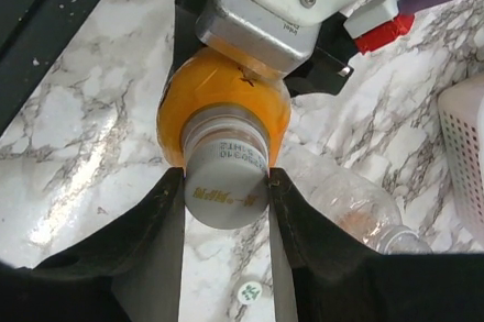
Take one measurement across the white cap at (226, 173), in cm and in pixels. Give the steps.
Actual size ≈ 3.2 cm
Edge pixels: (226, 137), (226, 229)
Size in pixels = 229 - 137 = 92 px
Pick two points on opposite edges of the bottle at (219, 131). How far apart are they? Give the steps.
Actual size ≈ 6.1 cm
Edge pixels: (197, 218), (236, 64)
Size in pixels = √((236 - 197)² + (218 - 64)²) = 159 px
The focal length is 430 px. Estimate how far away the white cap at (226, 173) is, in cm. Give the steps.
Distance from the camera = focal length · actual size / size in pixels = 430 · 3.2 / 92 = 15.0 cm
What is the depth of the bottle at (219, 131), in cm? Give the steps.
Distance from the camera = focal length · actual size / size in pixels = 430 · 6.1 / 159 = 16.5 cm
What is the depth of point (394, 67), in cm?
48.0
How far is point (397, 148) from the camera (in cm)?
50.7
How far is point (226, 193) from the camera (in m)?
0.143
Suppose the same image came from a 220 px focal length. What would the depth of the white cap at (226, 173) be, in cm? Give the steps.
Distance from the camera = focal length · actual size / size in pixels = 220 · 3.2 / 92 = 7.7 cm
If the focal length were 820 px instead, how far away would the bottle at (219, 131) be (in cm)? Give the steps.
Distance from the camera = focal length · actual size / size in pixels = 820 · 6.1 / 159 = 31.5 cm
